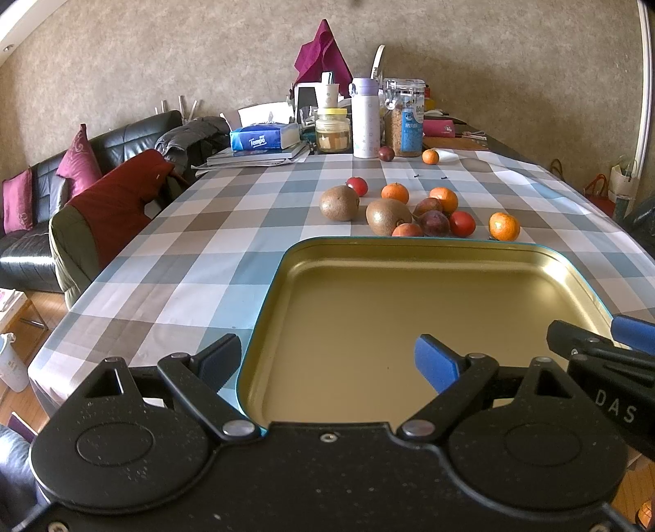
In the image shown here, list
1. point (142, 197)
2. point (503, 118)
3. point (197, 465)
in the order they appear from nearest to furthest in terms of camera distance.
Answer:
1. point (197, 465)
2. point (142, 197)
3. point (503, 118)

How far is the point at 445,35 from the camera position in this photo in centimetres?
132.3

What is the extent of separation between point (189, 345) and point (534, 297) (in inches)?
13.59

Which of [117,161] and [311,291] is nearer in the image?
[311,291]

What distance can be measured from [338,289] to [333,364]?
91 mm

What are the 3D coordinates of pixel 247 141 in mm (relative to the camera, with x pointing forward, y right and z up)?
(752, -222, 336)

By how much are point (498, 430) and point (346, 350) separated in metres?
0.190

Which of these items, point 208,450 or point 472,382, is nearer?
point 208,450

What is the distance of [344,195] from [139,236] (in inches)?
13.65

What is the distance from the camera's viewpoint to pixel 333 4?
1279 millimetres

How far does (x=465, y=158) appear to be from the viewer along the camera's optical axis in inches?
25.66

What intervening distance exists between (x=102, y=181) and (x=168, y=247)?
0.286 metres

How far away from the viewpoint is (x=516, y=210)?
17.36 inches

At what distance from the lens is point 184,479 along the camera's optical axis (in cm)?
4.1

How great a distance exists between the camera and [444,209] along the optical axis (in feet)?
1.335

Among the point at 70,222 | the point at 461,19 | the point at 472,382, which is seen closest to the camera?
the point at 472,382

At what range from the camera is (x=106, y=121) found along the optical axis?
1.706 m

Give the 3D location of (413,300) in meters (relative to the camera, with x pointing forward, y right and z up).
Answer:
(0.283, 0.079, -0.032)

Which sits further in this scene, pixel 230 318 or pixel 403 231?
pixel 403 231

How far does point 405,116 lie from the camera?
0.628 m

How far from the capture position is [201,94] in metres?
1.632

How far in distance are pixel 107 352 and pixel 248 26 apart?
193.0 cm

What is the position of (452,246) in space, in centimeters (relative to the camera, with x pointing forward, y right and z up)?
(31.7, 13.5, 2.2)
